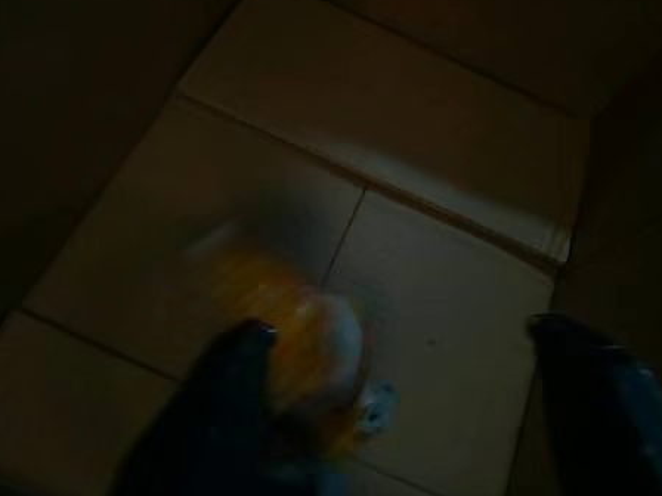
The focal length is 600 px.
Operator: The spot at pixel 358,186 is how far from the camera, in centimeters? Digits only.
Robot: 31.0
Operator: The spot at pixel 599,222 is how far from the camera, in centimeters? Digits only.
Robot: 30.0
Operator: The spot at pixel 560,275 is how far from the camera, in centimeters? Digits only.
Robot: 31.1
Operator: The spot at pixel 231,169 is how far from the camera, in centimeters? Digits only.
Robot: 30.1
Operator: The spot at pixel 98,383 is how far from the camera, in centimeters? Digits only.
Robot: 25.0
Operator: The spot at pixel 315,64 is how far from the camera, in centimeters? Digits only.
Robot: 33.6
